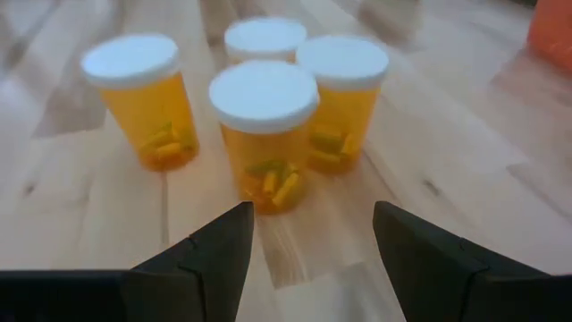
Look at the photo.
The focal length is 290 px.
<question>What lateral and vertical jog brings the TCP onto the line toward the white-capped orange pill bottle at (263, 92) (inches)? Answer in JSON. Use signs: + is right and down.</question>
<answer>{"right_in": -0.8, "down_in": -1.6}</answer>
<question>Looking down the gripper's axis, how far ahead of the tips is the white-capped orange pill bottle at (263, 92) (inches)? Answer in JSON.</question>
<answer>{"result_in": 0.9}</answer>
